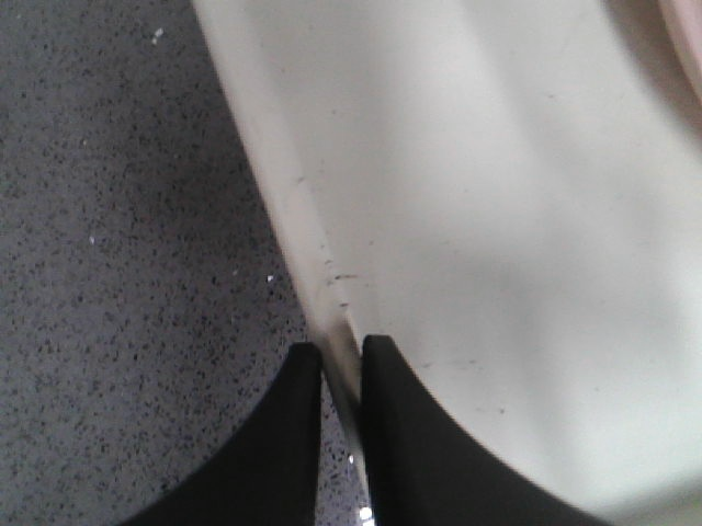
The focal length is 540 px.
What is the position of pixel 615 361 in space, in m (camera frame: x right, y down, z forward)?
(0.072, 0.031, 0.140)

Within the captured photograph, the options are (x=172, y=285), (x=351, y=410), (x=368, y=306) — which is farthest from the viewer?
(x=172, y=285)

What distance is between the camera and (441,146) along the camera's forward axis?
0.502 ft

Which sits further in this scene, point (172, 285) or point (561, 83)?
point (172, 285)

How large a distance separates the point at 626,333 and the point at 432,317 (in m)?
0.051

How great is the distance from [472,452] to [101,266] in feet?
0.705

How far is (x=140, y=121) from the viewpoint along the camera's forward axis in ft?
0.835

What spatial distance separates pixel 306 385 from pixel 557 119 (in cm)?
11.1

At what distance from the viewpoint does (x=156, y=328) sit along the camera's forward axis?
0.799 feet

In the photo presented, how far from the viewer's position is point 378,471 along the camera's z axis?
95 mm

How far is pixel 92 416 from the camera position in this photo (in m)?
0.240

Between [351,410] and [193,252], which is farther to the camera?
[193,252]

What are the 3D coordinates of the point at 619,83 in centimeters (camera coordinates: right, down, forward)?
(8.2, -4.6, 15.9)

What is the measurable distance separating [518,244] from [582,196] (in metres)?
0.024

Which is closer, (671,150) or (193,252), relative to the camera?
(671,150)

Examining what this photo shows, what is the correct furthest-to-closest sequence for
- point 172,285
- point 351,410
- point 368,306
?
point 172,285
point 368,306
point 351,410

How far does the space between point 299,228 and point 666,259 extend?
10.1 cm

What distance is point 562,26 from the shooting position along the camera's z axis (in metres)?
0.159

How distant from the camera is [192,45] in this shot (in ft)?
0.847

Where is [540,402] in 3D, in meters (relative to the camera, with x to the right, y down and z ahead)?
(0.051, 0.041, 0.137)

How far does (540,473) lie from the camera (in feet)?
0.435

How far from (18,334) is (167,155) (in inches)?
4.14

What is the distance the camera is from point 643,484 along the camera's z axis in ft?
0.427
